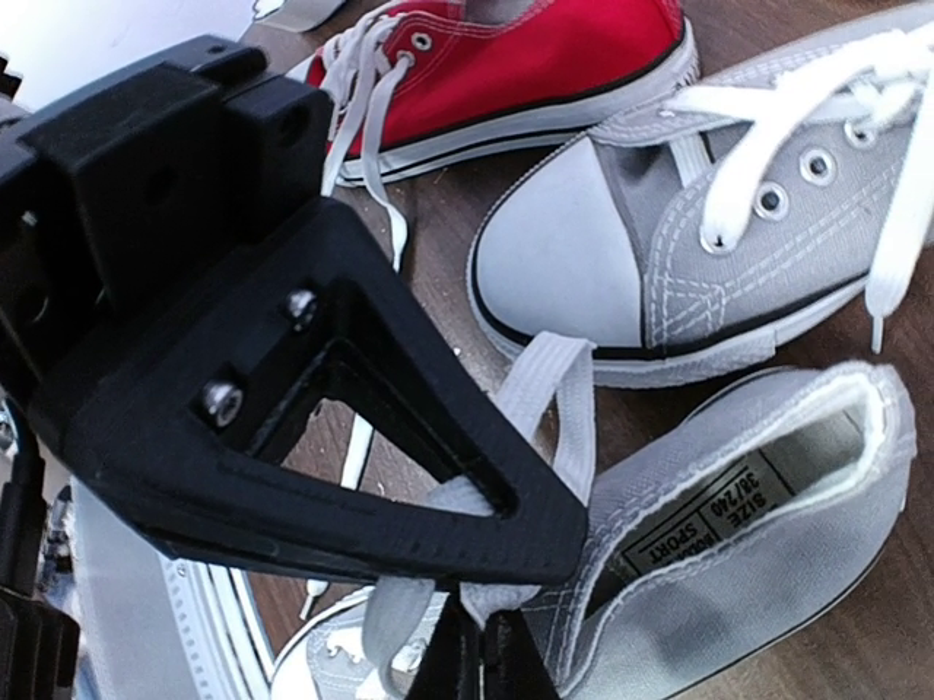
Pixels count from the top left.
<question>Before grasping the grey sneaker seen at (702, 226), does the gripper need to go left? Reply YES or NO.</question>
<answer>NO</answer>
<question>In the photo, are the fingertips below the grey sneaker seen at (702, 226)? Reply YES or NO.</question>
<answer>YES</answer>
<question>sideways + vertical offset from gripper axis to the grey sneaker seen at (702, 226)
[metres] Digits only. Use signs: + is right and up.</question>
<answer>(0.052, 0.070)</answer>
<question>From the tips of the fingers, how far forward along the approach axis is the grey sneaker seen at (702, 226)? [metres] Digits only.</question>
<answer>0.046</answer>
